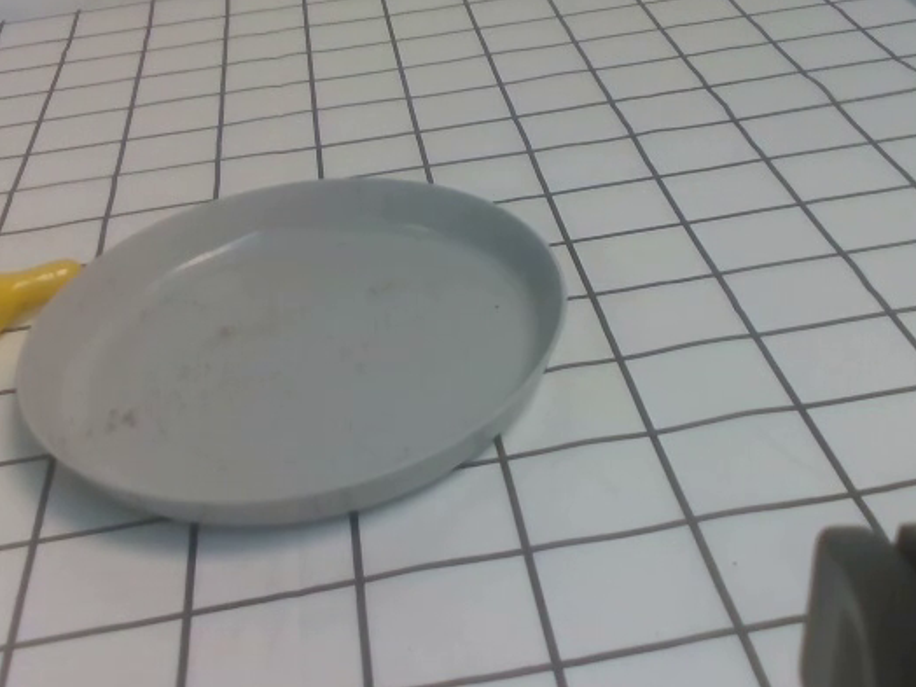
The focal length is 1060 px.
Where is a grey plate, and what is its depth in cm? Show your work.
Pixel: (292, 353)
Opposite edges: (24, 415), (564, 291)
Apparent size = √((564 - 24)² + (415 - 291)²) = 554 px
Physical size ≈ 19.4 cm
Depth = focal length × physical size / apparent size = 1060 × 19.4 / 554 = 37.1 cm
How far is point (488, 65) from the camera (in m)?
0.622
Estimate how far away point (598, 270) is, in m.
0.441
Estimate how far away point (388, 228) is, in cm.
46.1
